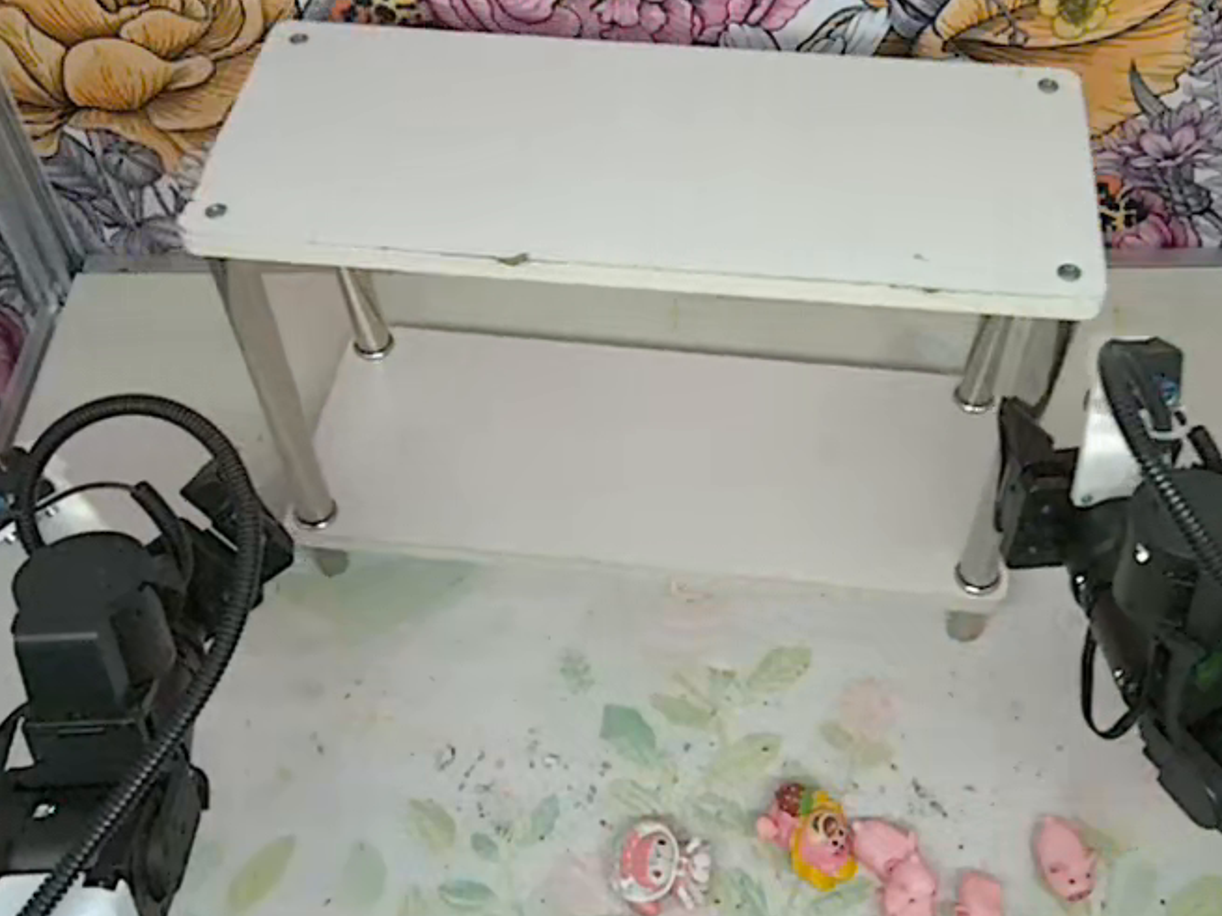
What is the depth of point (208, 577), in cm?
73.1
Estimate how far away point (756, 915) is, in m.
0.87
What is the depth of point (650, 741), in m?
0.95
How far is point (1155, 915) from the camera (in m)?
0.89
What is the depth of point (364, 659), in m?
0.99
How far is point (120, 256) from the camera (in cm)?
125.8
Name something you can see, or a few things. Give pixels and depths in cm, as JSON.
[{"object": "pink pig toy left pair", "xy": [907, 892], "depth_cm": 85.3}, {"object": "pink pig toy", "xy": [1062, 855], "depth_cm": 88.3}, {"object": "pink pig toy", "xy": [982, 900], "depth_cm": 87.7}]
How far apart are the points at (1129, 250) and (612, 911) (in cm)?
75.2
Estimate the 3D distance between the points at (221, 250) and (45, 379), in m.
0.45
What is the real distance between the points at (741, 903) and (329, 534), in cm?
37.0
